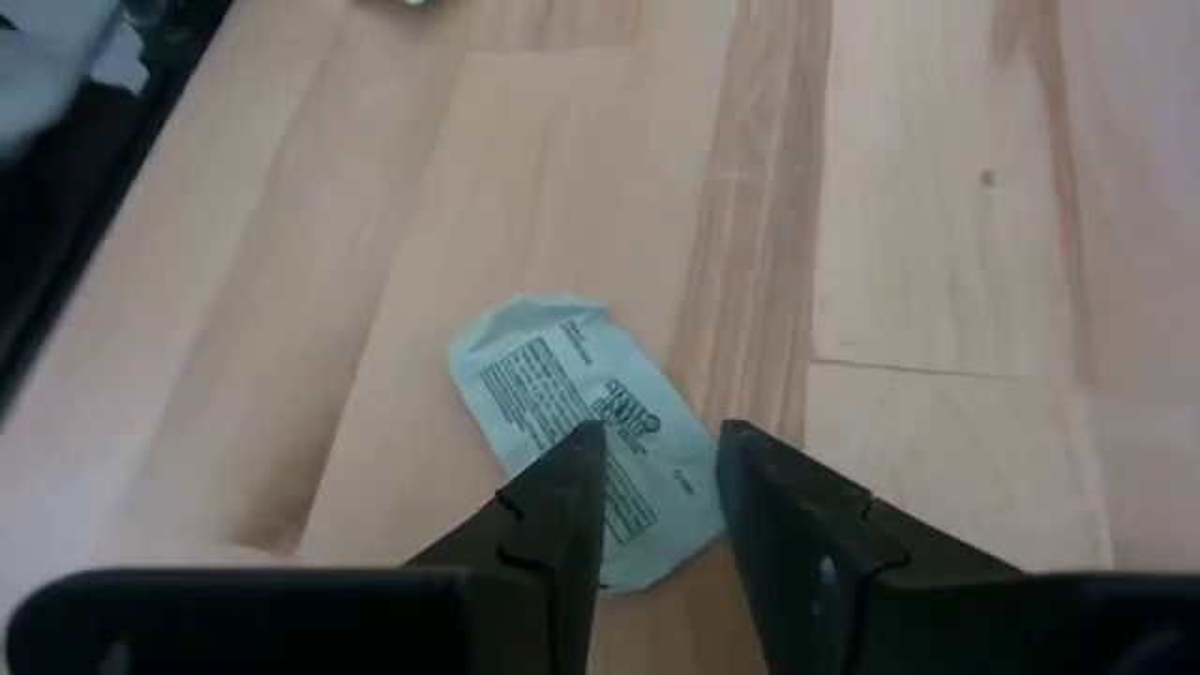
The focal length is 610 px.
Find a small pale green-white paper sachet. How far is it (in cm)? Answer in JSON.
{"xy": [552, 372], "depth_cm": 10.8}
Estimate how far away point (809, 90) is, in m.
0.119
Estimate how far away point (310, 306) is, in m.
0.123
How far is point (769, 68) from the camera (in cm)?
12.2
